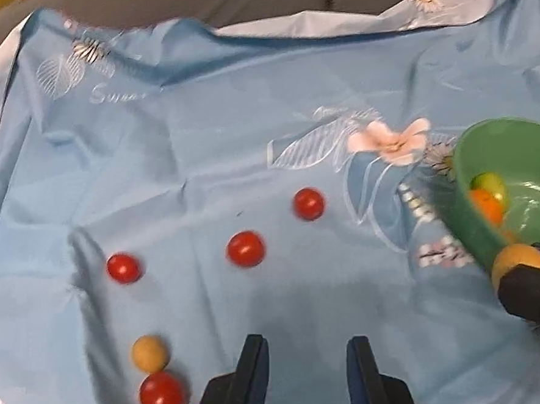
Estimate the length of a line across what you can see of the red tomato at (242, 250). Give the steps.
Real span ≈ 3.0 cm
Edge pixels: (228, 258), (263, 241)
Span in the image = √((263 - 228)² + (258 - 241)²) = 39 px
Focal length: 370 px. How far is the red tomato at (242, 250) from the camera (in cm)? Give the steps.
Depth = focal length × real span / span in the image = 370 × 3.0 / 39 = 28.5 cm
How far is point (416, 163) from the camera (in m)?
0.329
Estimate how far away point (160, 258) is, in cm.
30.2
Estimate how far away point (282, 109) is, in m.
0.435
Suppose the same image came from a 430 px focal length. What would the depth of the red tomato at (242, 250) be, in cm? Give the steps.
Depth = focal length × real span / span in the image = 430 × 3.0 / 39 = 33.1 cm
